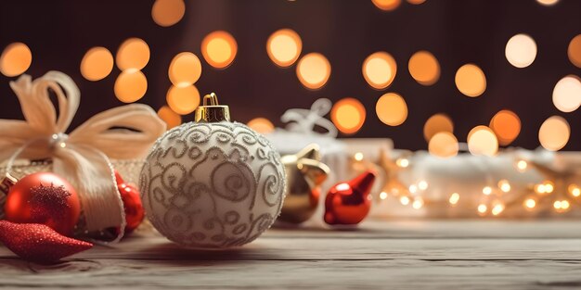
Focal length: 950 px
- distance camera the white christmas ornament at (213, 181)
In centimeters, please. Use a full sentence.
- In this image, the depth of the white christmas ornament at (213, 181) is roughly 52.0 centimeters.
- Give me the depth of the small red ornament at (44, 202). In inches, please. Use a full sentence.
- The z-distance from the camera to the small red ornament at (44, 202) is 21.3 inches.
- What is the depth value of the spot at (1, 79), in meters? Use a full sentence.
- The depth of the spot at (1, 79) is 0.989 meters.
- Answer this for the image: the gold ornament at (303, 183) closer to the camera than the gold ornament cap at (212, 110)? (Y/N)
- N
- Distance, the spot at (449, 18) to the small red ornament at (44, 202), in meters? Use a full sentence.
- distance from the spot at (449, 18) to the small red ornament at (44, 202) is roughly 0.565 meters
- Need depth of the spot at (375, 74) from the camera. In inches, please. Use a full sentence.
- The spot at (375, 74) sits 39.0 inches from the camera.
